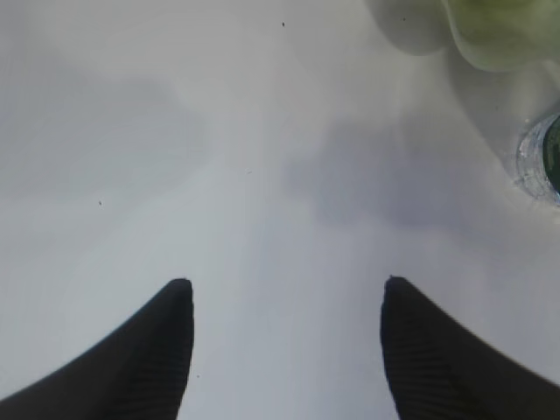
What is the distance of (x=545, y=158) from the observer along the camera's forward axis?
233 mm

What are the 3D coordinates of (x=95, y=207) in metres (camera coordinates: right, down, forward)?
(-0.104, 0.007, 0.244)

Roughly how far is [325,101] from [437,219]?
96mm

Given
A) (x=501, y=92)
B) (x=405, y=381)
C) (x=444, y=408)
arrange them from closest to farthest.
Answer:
(x=444, y=408) < (x=405, y=381) < (x=501, y=92)

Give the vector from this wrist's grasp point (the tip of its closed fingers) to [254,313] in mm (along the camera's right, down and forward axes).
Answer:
(-17, 36, 125)

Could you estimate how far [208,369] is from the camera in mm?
242

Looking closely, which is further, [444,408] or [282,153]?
[282,153]

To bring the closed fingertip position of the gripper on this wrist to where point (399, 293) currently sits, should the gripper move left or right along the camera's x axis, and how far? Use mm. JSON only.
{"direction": "right", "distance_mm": 27}

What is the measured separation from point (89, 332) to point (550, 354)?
26.6 centimetres

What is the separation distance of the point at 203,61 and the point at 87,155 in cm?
8.6

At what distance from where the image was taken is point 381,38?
26.2 cm

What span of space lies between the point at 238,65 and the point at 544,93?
187 millimetres

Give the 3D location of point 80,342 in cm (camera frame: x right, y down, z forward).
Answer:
(-11.0, 8.1, 23.8)

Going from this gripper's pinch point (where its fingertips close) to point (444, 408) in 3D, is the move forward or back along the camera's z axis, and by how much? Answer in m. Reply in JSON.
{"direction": "back", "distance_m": 0.040}

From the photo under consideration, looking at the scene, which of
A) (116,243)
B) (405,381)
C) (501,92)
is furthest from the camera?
(501,92)

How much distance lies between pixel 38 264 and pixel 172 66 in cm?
13.4

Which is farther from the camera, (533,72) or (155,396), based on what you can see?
(533,72)

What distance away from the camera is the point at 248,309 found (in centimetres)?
24.6

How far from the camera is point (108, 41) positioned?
251 mm

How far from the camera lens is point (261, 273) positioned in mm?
248

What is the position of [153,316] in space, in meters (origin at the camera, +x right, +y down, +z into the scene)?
(-0.028, 0.026, 0.095)

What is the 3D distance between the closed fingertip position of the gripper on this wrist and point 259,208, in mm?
133

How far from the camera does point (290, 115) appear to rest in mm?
255

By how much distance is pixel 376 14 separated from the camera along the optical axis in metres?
0.262

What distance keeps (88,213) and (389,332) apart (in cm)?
19.1

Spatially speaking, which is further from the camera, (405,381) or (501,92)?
(501,92)

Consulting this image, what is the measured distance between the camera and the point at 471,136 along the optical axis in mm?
261
